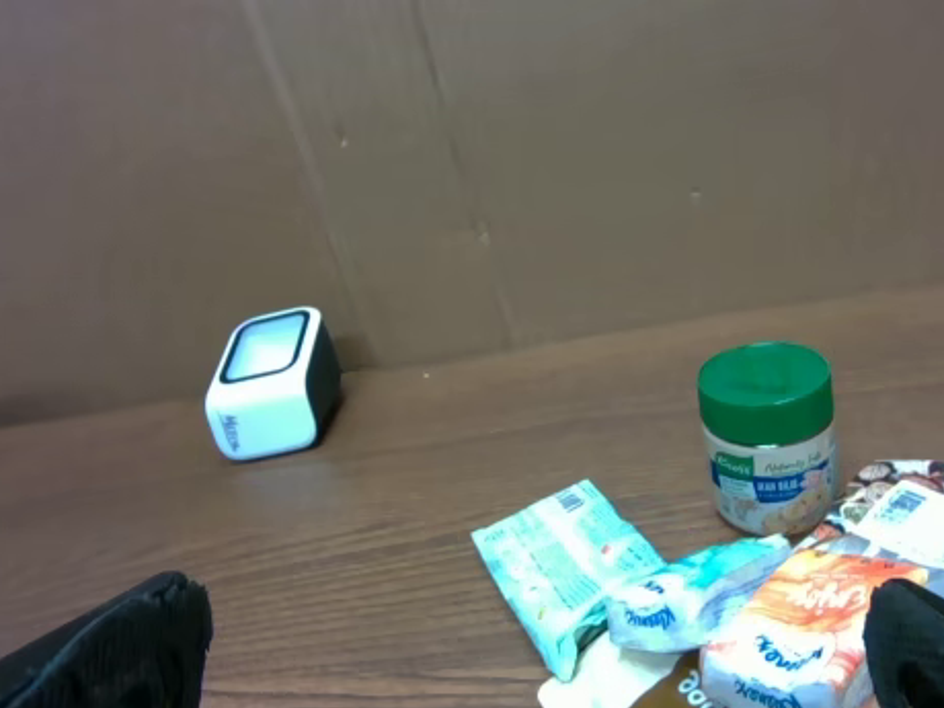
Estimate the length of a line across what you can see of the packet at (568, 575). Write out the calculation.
Actual span ≈ 7.1 cm
Edges: (514, 610), (637, 532)
Apparent span = sqrt((637 - 514)^2 + (610 - 532)^2) = 146 px
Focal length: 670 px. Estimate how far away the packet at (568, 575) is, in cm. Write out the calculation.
Depth = focal length * actual span / apparent span = 670 * 7.1 / 146 = 32.6 cm
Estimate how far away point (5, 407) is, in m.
0.806
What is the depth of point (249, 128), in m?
0.597
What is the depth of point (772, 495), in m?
0.332
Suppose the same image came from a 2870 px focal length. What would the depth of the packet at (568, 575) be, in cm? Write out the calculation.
Depth = focal length * actual span / apparent span = 2870 * 7.1 / 146 = 139.6 cm
